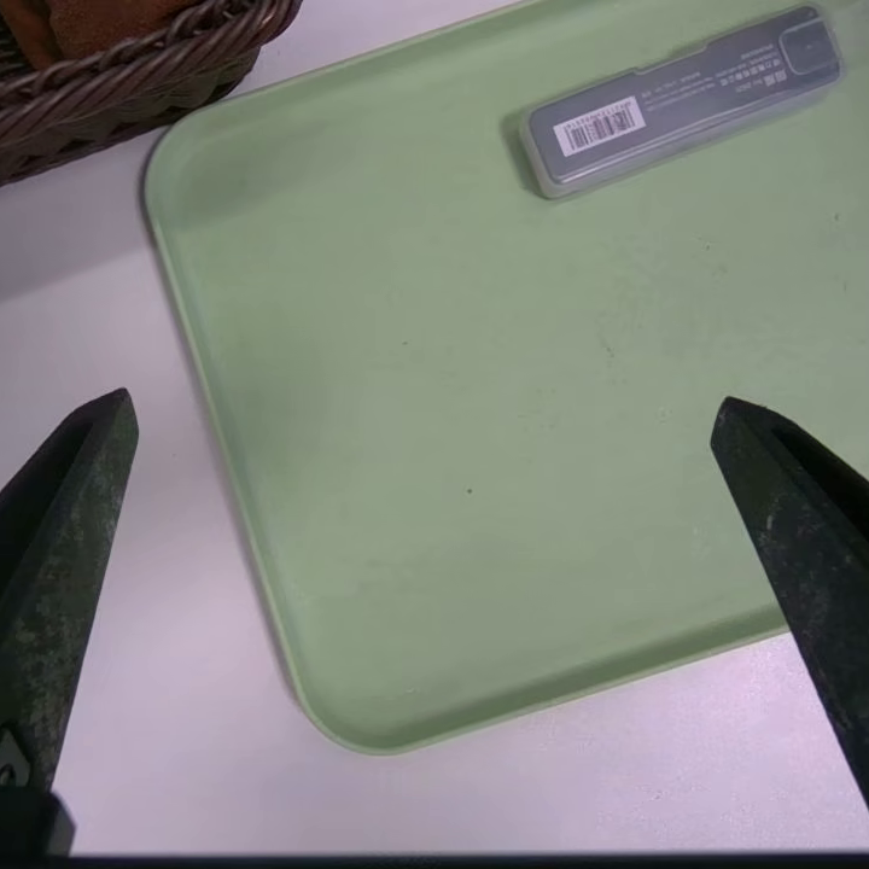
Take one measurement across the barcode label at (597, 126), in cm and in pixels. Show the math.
True span ≈ 3.4 cm
Edge pixels: (558, 142), (639, 111)
Span in pixels = √((639 - 558)² + (142 - 111)²) = 87 px
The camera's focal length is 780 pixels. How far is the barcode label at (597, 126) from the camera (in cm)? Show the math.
Depth = focal length × true span / span in pixels = 780 × 3.4 / 87 = 30.5 cm
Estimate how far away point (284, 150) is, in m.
0.33
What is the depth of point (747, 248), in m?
0.31
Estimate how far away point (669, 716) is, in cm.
30.4
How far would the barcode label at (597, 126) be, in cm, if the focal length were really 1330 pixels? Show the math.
Depth = focal length × true span / span in pixels = 1330 × 3.4 / 87 = 52.0 cm
